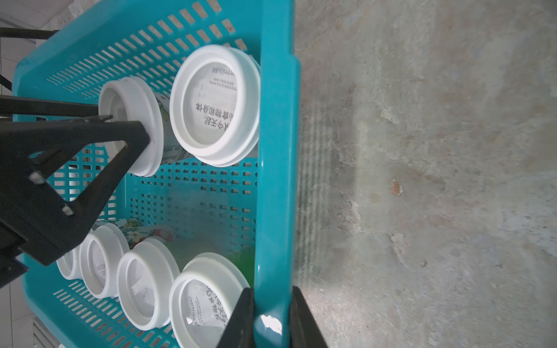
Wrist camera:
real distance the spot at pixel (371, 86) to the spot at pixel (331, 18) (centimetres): 6.7
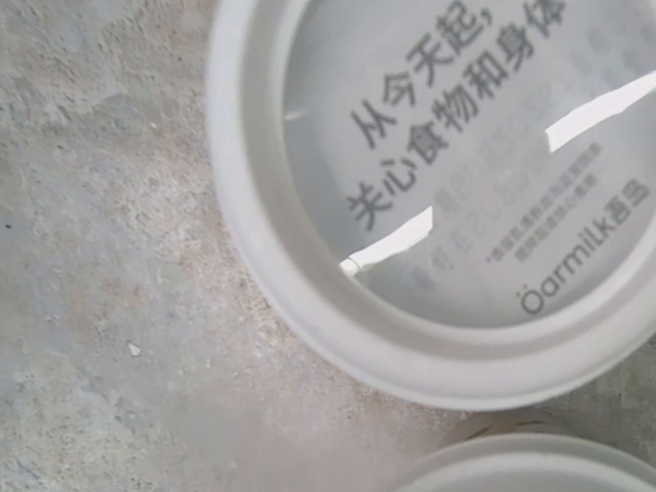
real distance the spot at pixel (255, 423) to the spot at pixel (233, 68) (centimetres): 10.8
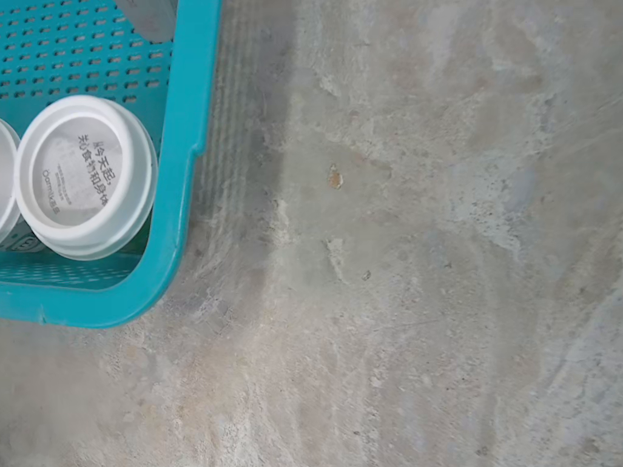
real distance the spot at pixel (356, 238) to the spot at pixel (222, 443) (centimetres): 13.3
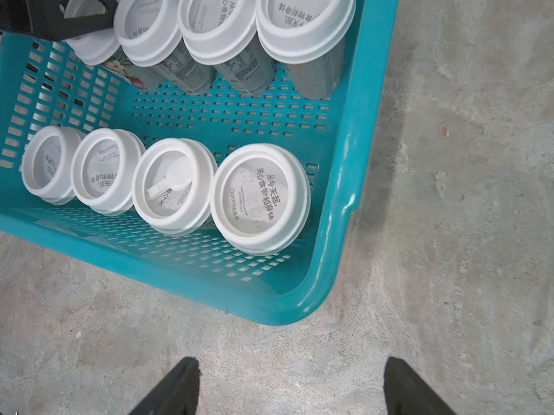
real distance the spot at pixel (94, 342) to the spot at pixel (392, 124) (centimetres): 39.9
